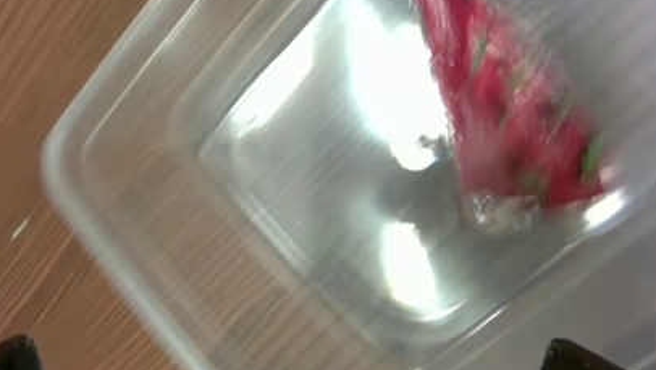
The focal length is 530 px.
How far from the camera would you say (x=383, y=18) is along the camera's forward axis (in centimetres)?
24.5

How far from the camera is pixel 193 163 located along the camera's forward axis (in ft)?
0.908

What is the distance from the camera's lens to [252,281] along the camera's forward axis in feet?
0.918

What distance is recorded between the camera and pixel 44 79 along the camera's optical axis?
11.59 inches

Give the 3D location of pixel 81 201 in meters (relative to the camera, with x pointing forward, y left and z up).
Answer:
(0.299, 0.146, -0.010)

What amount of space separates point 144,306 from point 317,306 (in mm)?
104

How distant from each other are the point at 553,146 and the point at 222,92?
0.510 ft

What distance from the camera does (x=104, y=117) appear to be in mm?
288

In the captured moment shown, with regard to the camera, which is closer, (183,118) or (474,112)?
(474,112)

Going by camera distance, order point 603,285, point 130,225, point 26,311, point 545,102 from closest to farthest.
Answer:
1. point 545,102
2. point 603,285
3. point 130,225
4. point 26,311

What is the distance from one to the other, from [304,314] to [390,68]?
0.433 ft

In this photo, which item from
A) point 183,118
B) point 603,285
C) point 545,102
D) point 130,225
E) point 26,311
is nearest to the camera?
point 545,102

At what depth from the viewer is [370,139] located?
25.5cm

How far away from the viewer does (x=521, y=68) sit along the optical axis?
21.3 centimetres

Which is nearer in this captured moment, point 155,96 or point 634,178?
point 634,178

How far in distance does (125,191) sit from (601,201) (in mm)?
241

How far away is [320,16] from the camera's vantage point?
0.251 metres

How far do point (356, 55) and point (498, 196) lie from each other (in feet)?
0.300

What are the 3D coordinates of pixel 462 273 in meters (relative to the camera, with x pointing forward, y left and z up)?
(0.254, -0.063, -0.042)

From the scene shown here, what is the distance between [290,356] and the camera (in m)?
0.281

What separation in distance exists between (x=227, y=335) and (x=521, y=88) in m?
0.195

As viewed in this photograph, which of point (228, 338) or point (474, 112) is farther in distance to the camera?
point (228, 338)

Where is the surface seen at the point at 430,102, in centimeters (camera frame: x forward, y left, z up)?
(24.5, -4.7, 3.8)
